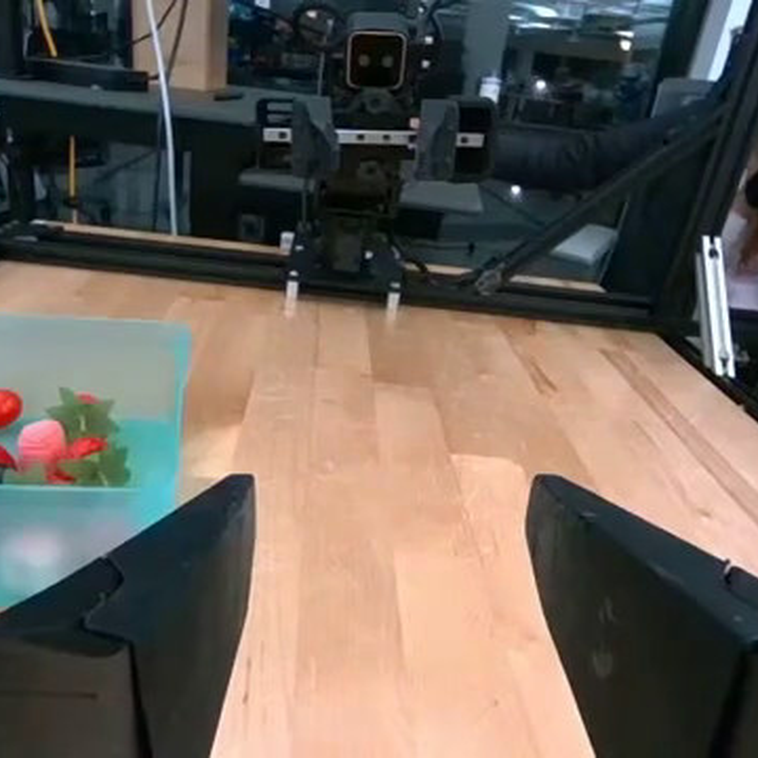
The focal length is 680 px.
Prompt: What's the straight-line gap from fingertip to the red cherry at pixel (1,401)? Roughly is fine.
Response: About 39 cm from the red cherry at pixel (1,401).

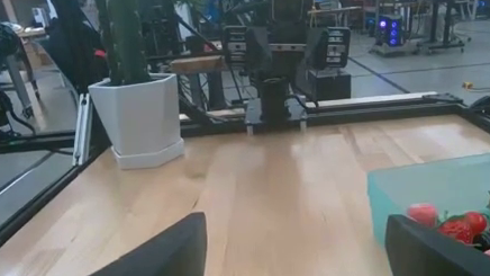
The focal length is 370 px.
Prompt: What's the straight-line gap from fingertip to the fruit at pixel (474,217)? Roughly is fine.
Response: About 26 cm from the fruit at pixel (474,217).

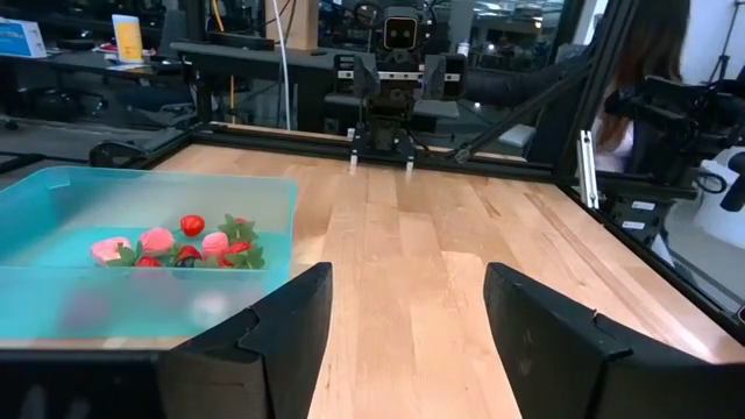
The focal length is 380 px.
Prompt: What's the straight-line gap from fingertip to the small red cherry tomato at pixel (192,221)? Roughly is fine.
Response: About 39 cm from the small red cherry tomato at pixel (192,221).

